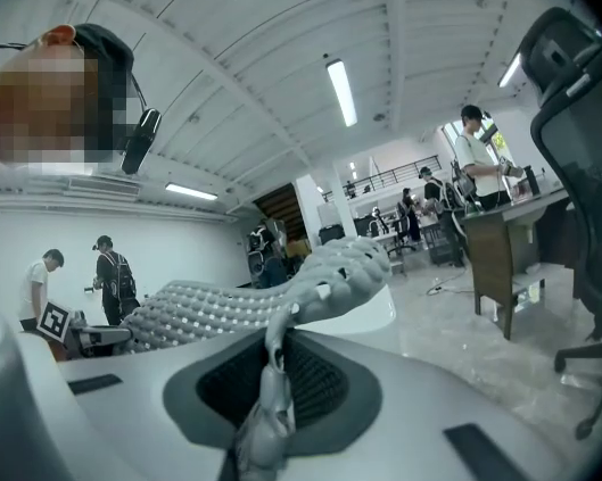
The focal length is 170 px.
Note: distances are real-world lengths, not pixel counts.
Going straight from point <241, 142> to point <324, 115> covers 2.1 meters.
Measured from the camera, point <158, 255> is 3.2 meters away.
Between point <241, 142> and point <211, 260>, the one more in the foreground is point <241, 142>.
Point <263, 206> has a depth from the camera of 4.9 meters.
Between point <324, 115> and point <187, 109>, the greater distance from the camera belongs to point <324, 115>.
